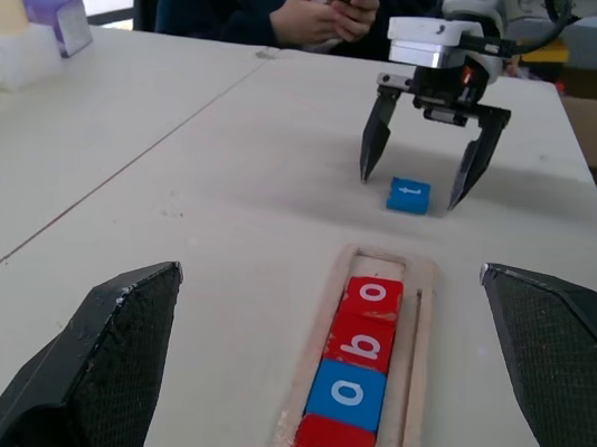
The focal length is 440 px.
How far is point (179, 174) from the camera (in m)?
0.355
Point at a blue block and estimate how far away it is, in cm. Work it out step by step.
Position in the image: (348, 392)
Edge pixels: (313, 383), (381, 404)
Apparent size = sqrt((381 - 313)^2 + (404 - 383)^2) = 71 px
Actual size ≈ 3.2 cm
Distance from the camera = focal length * actual size / apparent size = 440 * 3.2 / 71 = 19.8 cm
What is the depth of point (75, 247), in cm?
27.8
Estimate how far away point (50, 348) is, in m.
0.065
